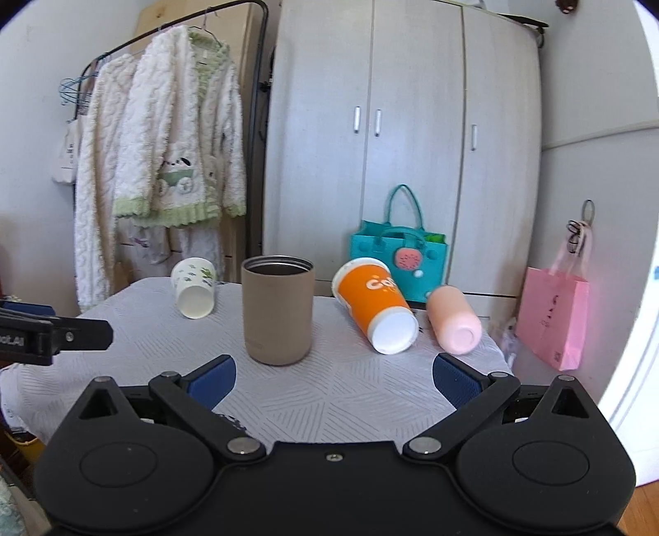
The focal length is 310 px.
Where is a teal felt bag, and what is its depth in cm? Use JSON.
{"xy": [398, 258], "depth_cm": 87.4}
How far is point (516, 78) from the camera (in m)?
0.83
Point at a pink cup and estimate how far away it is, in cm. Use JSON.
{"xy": [453, 326], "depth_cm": 34.2}
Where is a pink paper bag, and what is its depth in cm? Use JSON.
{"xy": [554, 313], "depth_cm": 74.7}
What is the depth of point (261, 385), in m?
0.28
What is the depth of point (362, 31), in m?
0.82
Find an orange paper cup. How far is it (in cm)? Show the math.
Location: (377, 305)
Opposite edges: (354, 322), (399, 289)
Span in pixels = sqrt((399 - 354)^2 + (322 - 289)^2) = 56 px
True span ≈ 6.8 cm
Depth = focal length * true span / span in pixels = 310 * 6.8 / 56 = 37.6 cm
